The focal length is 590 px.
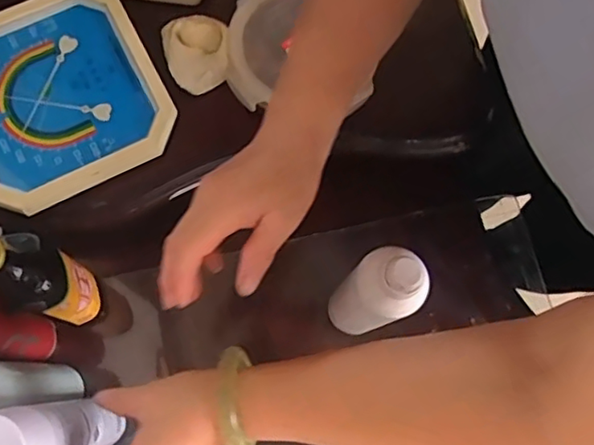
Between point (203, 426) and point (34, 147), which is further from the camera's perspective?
point (34, 147)

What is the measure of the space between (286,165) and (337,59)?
87 millimetres

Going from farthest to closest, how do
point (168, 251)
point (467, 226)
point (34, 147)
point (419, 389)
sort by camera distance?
point (467, 226)
point (34, 147)
point (168, 251)
point (419, 389)

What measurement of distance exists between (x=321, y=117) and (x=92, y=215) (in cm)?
31.1

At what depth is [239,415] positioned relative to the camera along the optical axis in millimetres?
400

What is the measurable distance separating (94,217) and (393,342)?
0.35 m

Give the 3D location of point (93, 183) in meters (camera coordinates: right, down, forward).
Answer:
(-0.207, -0.040, 0.587)

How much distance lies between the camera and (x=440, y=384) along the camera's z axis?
345 millimetres

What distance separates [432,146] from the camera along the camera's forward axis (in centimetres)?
67.5

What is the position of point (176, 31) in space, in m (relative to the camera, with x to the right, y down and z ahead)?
(-0.125, -0.198, 0.602)

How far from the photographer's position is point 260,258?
396 mm

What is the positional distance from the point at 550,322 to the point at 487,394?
62 mm

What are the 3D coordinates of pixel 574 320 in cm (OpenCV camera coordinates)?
(15.7, 5.5, 34.1)

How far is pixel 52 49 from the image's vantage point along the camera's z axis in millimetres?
612

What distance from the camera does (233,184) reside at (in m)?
0.38

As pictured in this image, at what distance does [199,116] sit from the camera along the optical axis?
629mm

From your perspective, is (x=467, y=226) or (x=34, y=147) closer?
(x=34, y=147)

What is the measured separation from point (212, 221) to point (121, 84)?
0.30 meters

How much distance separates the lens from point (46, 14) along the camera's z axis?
0.62 meters

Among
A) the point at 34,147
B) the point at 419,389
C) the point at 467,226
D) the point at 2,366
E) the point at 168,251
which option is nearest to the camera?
the point at 419,389

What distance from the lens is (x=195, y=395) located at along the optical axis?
406 millimetres

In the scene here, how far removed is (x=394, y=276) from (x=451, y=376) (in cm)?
11.7

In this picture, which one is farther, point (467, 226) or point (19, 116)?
point (467, 226)
